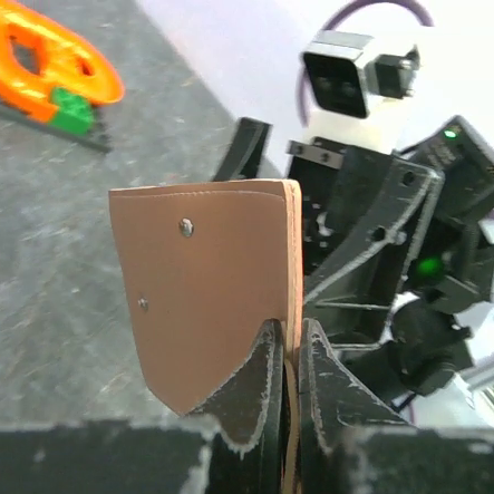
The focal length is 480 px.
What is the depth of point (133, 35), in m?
0.643
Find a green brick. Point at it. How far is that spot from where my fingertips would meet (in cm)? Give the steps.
Where the fingertips would meet: at (292, 329), depth ≈ 14.9 cm
Green brick: at (73, 119), depth ≈ 41.4 cm
Ahead = object depth − fingertip depth = 41.4 − 14.9 = 26.5 cm
Right of the fingertips ≈ -19.3 cm
Down from the fingertips ≈ -14.8 cm
Straight-line distance = √(ahead² + right² + down²) = √(26.5² + (-19.3)² + (-14.8)²) = 36.0 cm
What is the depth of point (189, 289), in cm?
17.4
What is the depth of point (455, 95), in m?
0.685
